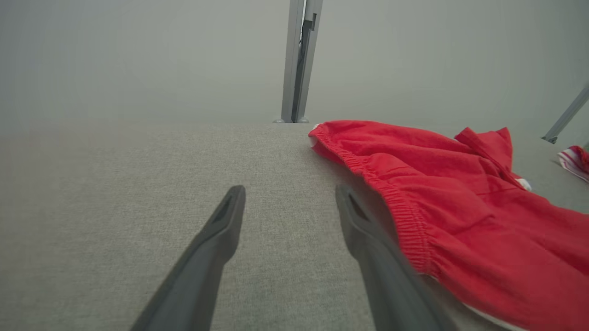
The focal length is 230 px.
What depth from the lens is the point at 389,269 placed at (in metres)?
0.06

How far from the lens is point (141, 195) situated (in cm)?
20.2

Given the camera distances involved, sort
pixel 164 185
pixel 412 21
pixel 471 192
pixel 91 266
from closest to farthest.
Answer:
pixel 91 266
pixel 471 192
pixel 164 185
pixel 412 21

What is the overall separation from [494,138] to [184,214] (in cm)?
34.8

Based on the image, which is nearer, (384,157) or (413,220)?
(413,220)

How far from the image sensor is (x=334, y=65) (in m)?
0.60

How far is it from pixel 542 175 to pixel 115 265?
507mm

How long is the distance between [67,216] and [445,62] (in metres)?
0.84

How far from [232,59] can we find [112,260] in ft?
1.69

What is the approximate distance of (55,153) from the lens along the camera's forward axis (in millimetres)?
248

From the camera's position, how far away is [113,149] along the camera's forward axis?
0.862 ft

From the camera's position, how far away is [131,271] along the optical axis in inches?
5.83

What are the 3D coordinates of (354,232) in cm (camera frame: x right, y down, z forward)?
(2.2, 2.0, 8.1)

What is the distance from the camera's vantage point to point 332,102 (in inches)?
26.20

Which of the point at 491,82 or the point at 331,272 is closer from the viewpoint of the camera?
the point at 331,272

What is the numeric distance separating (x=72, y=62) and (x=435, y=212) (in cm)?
74.7

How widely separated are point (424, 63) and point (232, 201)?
0.74m

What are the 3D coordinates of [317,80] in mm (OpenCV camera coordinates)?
(65, -266, 617)

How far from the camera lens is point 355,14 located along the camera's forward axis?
0.53 m

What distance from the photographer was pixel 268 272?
0.511 ft

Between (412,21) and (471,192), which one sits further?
(412,21)

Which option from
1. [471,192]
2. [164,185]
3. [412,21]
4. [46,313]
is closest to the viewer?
[46,313]

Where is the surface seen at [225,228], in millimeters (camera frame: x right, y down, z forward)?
(-24, 18, 78)
